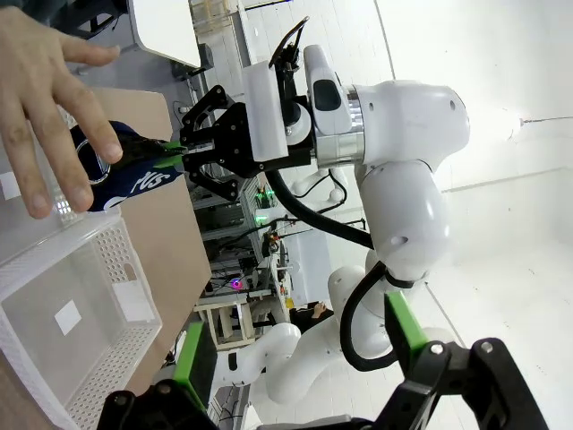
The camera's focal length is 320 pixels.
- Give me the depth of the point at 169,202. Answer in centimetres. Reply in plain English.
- Seen from the camera, the point at 169,202 lies at a depth of 77.0cm.
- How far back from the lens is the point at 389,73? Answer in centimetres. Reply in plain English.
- The point at 389,73 lies at roughly 306.1cm from the camera.
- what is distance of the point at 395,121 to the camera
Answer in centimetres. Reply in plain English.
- The distance between the lens and the point at 395,121 is 29.9cm.
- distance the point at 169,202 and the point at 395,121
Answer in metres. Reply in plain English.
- Straight-line distance, the point at 169,202 to the point at 395,121: 0.612m.
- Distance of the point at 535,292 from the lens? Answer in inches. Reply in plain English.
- The depth of the point at 535,292 is 108.6in.
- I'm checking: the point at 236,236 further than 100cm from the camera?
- Yes
